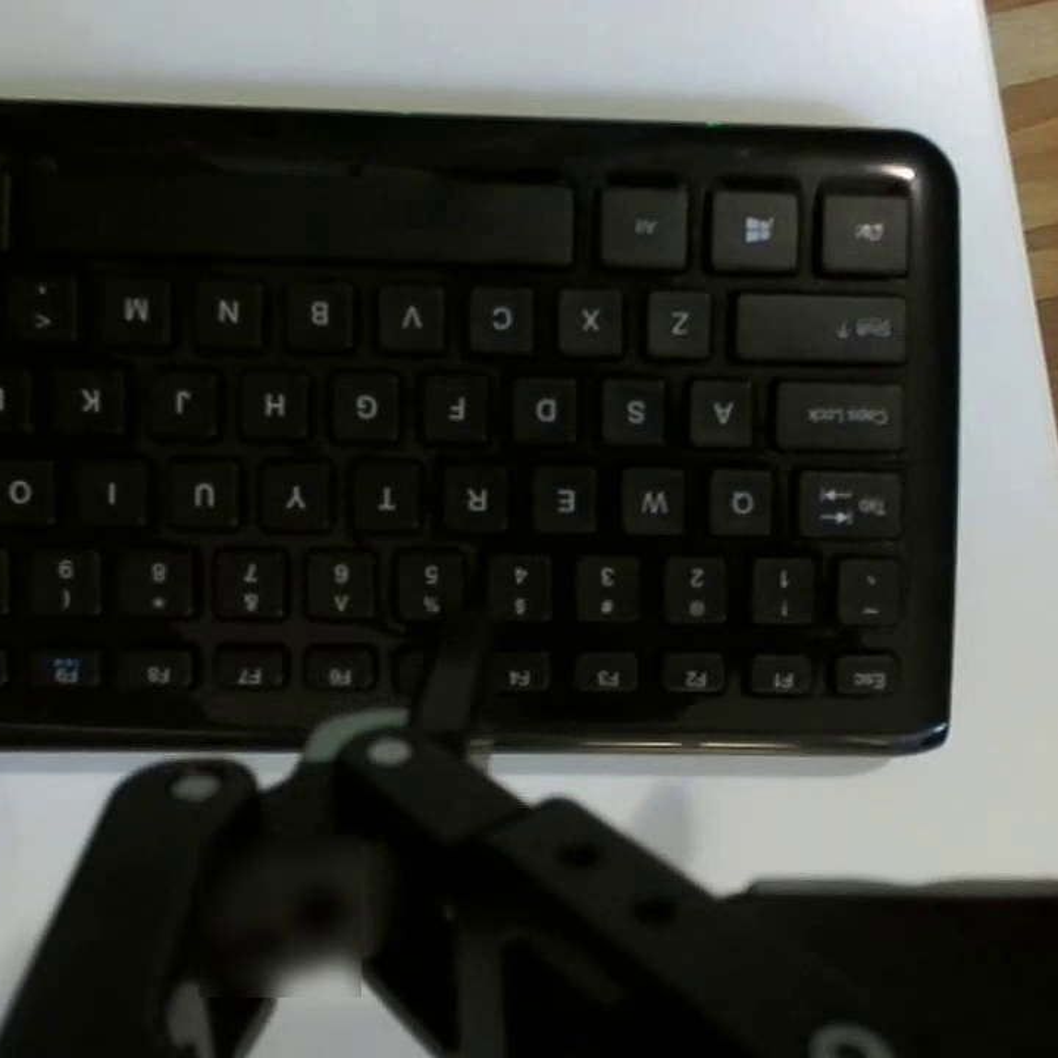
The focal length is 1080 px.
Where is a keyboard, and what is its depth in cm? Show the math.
Location: (143, 394)
Edges: (288, 745), (291, 112)
Apparent span = √((291 − 288)² + (745 − 112)²) = 633 px
Actual span ≈ 13.6 cm
Distance from the camera = focal length × actual span ÷ apparent span = 1080 × 13.6 ÷ 633 = 23.2 cm
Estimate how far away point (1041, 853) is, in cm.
26.4
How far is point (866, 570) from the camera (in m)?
0.234
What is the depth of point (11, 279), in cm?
22.4
